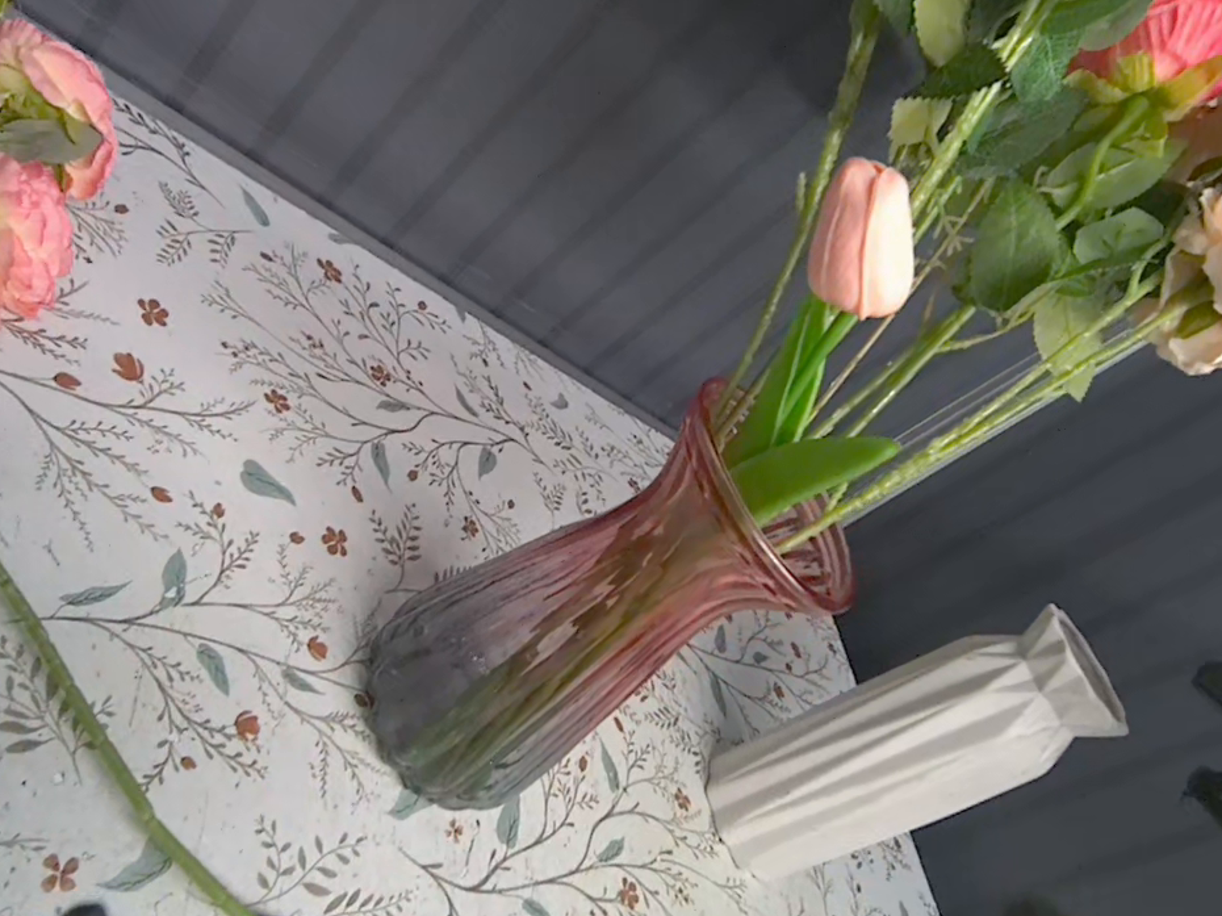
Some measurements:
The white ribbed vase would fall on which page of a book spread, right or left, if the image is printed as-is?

right

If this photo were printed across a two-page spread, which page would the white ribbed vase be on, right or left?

right

